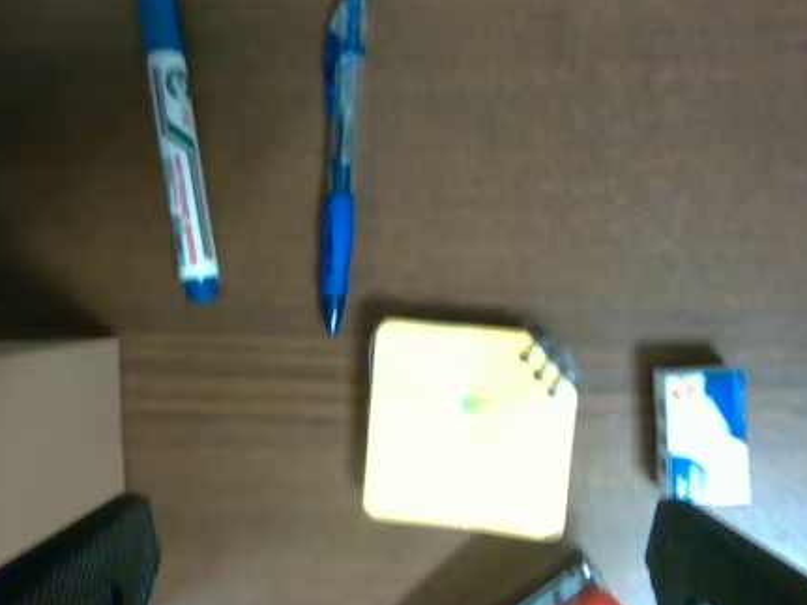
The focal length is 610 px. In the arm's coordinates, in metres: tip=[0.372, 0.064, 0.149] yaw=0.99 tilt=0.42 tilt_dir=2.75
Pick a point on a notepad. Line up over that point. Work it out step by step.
Notepad: pixel (474, 392)
Spot straight below the gripper: (436, 381)
Gap right in the image ~ 0.015 m
Gap up in the image ~ -0.005 m
Image right, in the arm's axes = (cos(yaw), sin(yaw)) = (cos(0.99), sin(0.99)) = (0.549, 0.836)
Image up, in the arm's axes = (-sin(yaw), cos(yaw)) = (-0.836, 0.549)
Move = gap right * image right + gap up * image up = 0.015 * (0.549, 0.836) + (-0.005) * (-0.836, 0.549) = (0.012, 0.010) m
New position = tip + move = (0.372, 0.064) + (0.012, 0.010) = (0.384, 0.074) m
Distance to move = sqrt(0.012**2 + 0.010**2) = 0.016 m
Lined up before moving (within 0.02 m)? 0.016 < 0.02, so yes
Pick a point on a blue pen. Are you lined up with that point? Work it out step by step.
Blue pen: pixel (345, 32)
Spot straight below the gripper: (436, 381)
Gap right in the image ~ -0.038 m
Gap up in the image ~ 0.139 m
Image right, in the arm's axes = (cos(yaw), sin(yaw)) = (cos(0.99), sin(0.99)) = (0.549, 0.836)
Image up, in the arm's axes = (-sin(yaw), cos(yaw)) = (-0.836, 0.549)
Move = gap right * image right + gap up * image up = -0.038 * (0.549, 0.836) + 0.139 * (-0.836, 0.549) = (-0.137, 0.045) m
New position = tip + move = (0.372, 0.064) + (-0.137, 0.045) = (0.235, 0.109) m
Distance to move = sqrt((-0.137)**2 + 0.045**2) = 0.144 m
Lined up (within 0.02 m)? 0.144 >= 0.02, so no
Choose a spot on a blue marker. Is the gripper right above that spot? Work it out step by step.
Blue marker: pixel (171, 124)
Spot straight below the gripper: (436, 381)
Gap right in the image ~ -0.107 m
Gap up in the image ~ 0.102 m
Image right, in the arm's axes = (cos(yaw), sin(yaw)) = (cos(0.99), sin(0.99)) = (0.549, 0.836)
Image up, in the arm's axes = (-sin(yaw), cos(yaw)) = (-0.836, 0.549)
Move = gap right * image right + gap up * image up = -0.107 * (0.549, 0.836) + 0.102 * (-0.836, 0.549) = (-0.144, -0.033) m
New position = tip + move = (0.372, 0.064) + (-0.144, -0.033) = (0.228, 0.031) m
Distance to move = sqrt((-0.144)**2 + (-0.033)**2) = 0.148 m
Lined up (within 0.02 m)? 0.148 >= 0.02, so no
